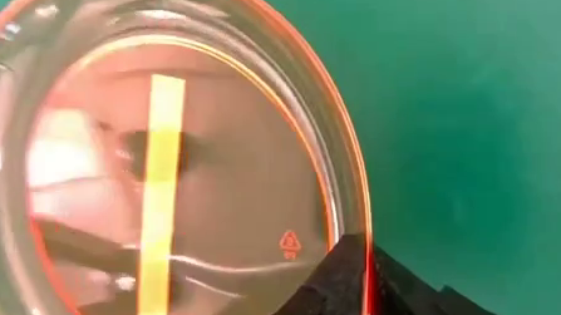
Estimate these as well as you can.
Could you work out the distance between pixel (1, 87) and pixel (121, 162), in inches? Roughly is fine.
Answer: ~2 in
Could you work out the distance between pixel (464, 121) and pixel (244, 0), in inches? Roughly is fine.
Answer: ~3 in
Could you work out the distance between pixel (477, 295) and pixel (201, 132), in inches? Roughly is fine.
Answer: ~4 in
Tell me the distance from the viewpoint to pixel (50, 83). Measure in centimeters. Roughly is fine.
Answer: Roughly 15 cm from the viewpoint.
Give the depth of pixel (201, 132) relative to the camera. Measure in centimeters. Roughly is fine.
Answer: Around 13 cm.
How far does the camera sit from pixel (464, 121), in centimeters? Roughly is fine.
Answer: Approximately 10 cm.
